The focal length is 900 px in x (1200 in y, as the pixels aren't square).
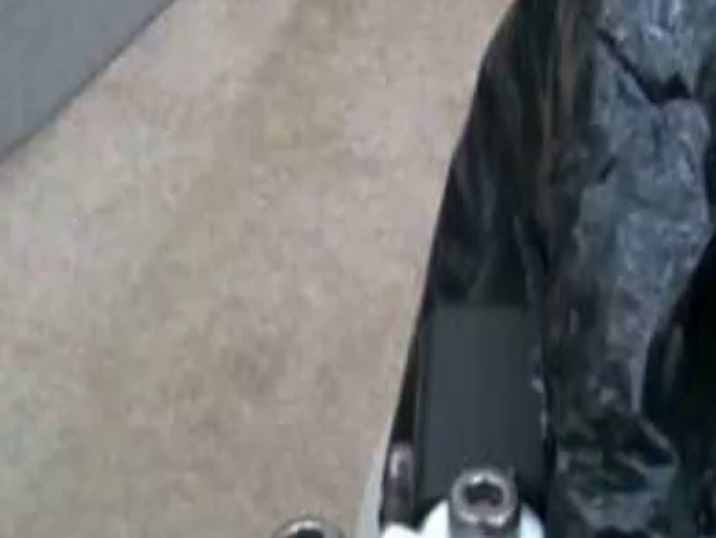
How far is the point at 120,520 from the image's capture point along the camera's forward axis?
49.1cm

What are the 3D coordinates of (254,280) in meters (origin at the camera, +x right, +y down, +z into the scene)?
(-0.065, 0.006, 0.603)

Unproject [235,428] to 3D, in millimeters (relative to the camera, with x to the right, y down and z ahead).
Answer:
(-69, 70, 538)

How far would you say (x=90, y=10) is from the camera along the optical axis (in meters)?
0.639

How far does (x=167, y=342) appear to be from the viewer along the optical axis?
56.2cm

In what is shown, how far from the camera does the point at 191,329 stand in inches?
22.46

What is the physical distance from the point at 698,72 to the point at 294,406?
1.514ft

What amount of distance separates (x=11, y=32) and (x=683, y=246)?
1.776ft

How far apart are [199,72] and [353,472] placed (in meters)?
0.286

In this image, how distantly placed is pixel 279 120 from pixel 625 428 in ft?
2.010

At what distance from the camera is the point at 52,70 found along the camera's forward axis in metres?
0.622

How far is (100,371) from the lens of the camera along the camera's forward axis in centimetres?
53.8

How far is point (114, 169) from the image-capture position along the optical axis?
2.067 feet

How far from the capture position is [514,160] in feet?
0.437

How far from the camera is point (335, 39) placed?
75.9 cm

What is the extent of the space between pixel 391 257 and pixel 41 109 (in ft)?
0.793

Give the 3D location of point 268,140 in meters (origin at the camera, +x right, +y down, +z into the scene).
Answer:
(-0.062, -0.070, 0.677)
